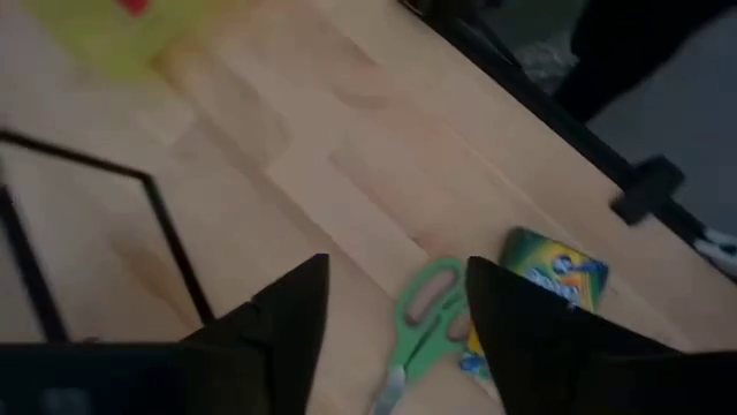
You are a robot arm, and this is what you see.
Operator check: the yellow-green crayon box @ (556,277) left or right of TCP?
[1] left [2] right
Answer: [2]
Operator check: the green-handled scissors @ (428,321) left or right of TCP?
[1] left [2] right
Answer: [2]
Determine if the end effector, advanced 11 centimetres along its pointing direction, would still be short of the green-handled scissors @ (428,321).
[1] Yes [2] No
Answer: [1]
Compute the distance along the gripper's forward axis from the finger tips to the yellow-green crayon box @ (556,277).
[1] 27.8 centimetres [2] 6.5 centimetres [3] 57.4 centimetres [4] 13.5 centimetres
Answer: [4]
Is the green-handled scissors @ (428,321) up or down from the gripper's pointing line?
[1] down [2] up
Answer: [1]
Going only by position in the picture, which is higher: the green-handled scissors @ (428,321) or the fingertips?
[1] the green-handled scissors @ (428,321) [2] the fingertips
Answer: [2]
